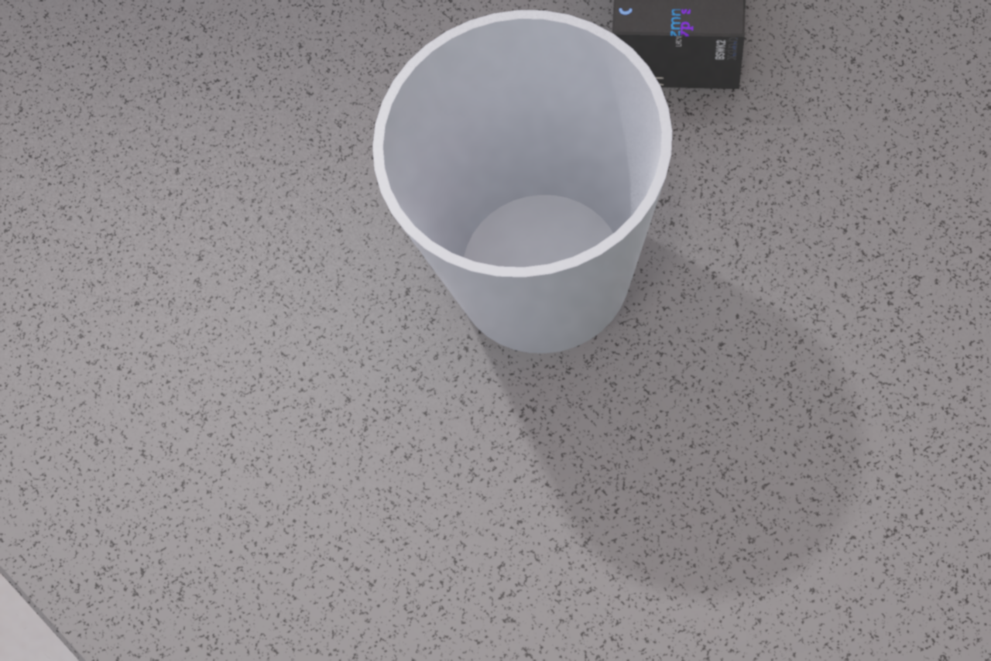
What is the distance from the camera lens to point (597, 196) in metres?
0.568

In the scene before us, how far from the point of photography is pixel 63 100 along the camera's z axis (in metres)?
0.621

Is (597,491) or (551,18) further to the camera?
(597,491)

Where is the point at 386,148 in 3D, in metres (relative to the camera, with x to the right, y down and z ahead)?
(-0.034, -0.056, 0.489)

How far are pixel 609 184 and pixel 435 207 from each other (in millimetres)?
63

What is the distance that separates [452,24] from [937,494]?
25.4 centimetres

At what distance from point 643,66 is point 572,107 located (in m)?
0.050

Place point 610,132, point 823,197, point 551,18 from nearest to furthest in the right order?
1. point 551,18
2. point 610,132
3. point 823,197

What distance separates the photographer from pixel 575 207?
1.902 feet

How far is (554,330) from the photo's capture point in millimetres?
533

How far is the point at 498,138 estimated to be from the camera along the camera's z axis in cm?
54.9

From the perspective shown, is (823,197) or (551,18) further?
(823,197)

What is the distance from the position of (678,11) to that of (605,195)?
0.232ft

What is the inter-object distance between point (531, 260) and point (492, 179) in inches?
1.29

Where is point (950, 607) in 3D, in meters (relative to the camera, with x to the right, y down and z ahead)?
(0.149, 0.091, 0.520)

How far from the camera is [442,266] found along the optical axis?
0.483 metres

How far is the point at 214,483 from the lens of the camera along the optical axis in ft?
1.832

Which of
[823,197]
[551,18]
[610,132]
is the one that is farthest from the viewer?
[823,197]

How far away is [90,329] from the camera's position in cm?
58.4

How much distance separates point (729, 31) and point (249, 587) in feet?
0.841

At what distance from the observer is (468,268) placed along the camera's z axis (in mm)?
467

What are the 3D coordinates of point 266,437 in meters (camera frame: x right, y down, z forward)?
(-0.081, 0.038, 0.563)
